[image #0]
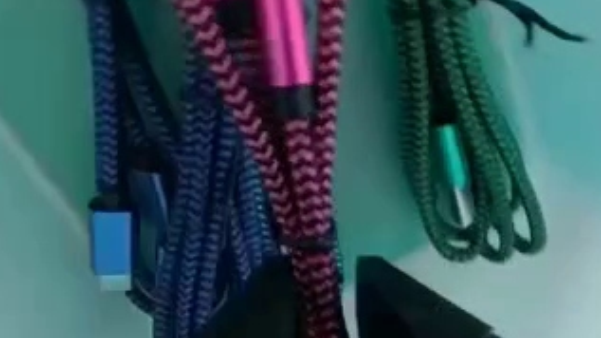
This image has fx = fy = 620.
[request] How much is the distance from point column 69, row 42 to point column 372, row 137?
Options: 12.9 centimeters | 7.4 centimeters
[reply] 7.4 centimeters
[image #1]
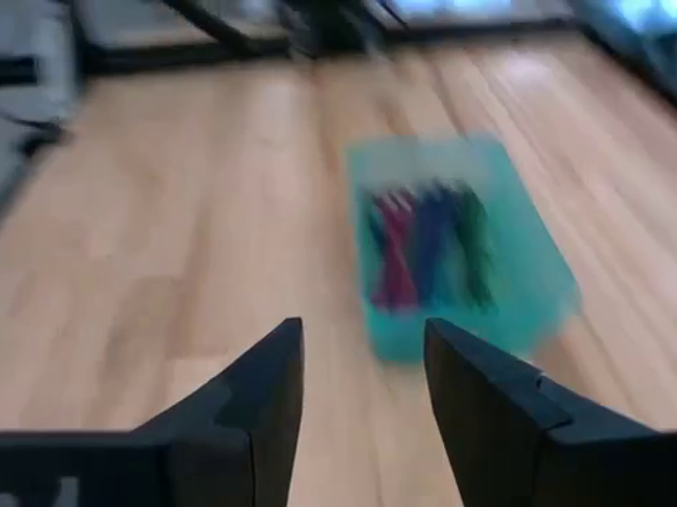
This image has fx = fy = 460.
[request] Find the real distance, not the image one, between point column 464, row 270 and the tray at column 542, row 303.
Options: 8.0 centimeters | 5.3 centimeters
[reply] 8.0 centimeters
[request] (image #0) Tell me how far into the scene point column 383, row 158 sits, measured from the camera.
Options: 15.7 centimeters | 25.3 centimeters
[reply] 15.7 centimeters
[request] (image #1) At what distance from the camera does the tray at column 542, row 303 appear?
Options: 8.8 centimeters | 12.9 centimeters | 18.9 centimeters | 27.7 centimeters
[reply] 27.7 centimeters
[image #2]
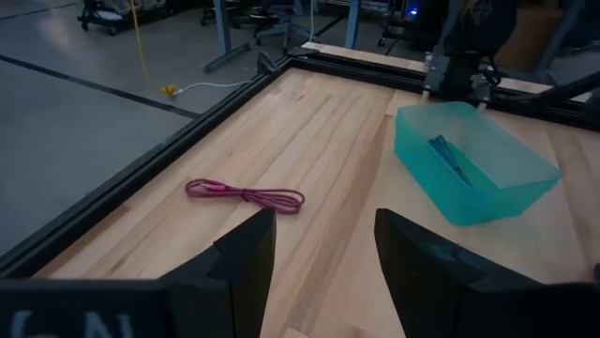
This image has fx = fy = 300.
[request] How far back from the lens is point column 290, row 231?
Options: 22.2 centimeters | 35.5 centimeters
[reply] 35.5 centimeters
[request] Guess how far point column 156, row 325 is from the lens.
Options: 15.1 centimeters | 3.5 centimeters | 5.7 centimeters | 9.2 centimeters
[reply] 3.5 centimeters
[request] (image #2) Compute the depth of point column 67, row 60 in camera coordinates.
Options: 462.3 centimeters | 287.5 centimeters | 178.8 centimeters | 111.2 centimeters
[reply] 287.5 centimeters
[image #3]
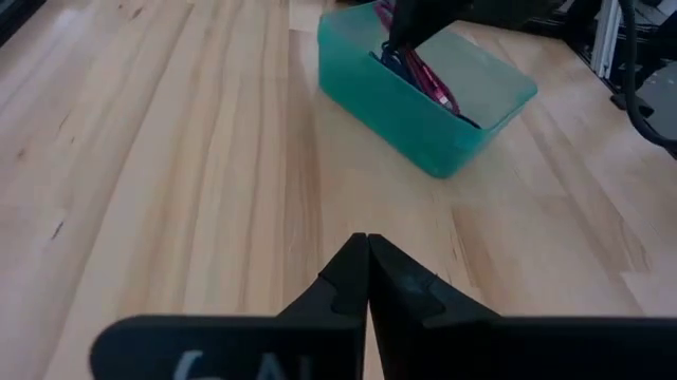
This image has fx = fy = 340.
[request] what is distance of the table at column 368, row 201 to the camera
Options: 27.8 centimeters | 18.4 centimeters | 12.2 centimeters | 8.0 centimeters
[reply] 27.8 centimeters
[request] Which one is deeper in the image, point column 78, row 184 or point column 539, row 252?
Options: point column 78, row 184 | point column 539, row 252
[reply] point column 539, row 252
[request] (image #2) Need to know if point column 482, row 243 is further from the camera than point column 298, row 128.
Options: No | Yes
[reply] No
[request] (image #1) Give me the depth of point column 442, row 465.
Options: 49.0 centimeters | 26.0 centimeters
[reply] 26.0 centimeters
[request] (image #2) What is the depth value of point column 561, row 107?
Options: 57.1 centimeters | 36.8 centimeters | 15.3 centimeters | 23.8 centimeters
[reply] 57.1 centimeters
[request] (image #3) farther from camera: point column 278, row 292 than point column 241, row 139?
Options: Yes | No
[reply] No
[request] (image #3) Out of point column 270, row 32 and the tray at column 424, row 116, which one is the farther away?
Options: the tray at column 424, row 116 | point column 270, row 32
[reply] point column 270, row 32
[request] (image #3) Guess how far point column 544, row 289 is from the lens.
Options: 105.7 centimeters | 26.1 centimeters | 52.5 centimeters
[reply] 26.1 centimeters
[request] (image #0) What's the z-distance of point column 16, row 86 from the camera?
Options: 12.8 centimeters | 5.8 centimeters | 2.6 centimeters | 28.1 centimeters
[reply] 12.8 centimeters
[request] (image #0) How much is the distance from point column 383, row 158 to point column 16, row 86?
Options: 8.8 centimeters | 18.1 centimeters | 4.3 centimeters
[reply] 8.8 centimeters
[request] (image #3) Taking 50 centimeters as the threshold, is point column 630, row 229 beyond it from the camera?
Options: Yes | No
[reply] No
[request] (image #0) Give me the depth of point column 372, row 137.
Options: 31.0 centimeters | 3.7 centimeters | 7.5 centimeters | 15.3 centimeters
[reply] 15.3 centimeters
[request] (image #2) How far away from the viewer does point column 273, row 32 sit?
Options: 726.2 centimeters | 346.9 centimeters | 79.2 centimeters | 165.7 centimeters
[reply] 346.9 centimeters
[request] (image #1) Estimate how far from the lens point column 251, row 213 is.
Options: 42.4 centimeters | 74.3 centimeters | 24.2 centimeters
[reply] 42.4 centimeters
